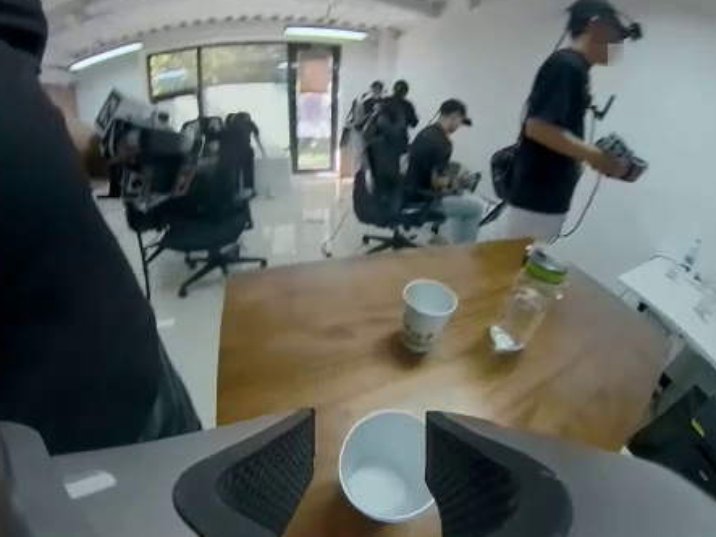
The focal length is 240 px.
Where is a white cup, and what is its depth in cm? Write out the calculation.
Location: (432, 303)
Opposite edges: (427, 350), (430, 281)
Span in pixels = √((430 − 427)² + (350 − 281)²) = 69 px
Actual span ≈ 10.3 cm
Depth = focal length × actual span / span in pixels = 240 × 10.3 / 69 = 35.8 cm
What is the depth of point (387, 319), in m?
0.410
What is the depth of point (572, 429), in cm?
25.2
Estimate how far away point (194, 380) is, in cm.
100.8
